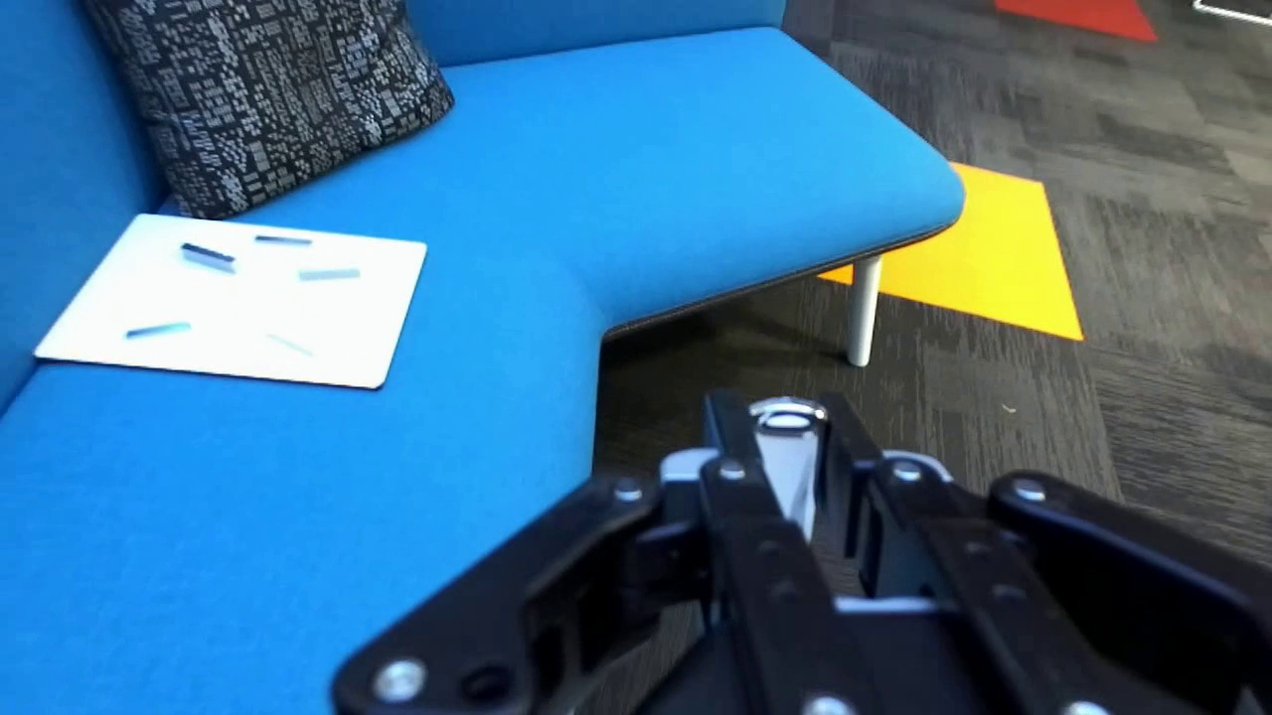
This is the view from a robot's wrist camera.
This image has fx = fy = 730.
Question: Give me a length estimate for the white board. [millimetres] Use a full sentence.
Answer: The longest side of the white board is approximately 289 mm.

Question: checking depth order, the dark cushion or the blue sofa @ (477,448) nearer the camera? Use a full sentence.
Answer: Comparing how far the dark cushion and the blue sofa are from the camera, the nearer is the blue sofa.

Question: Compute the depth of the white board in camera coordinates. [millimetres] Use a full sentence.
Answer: In camera coordinates, the white board has a depth of 693 mm.

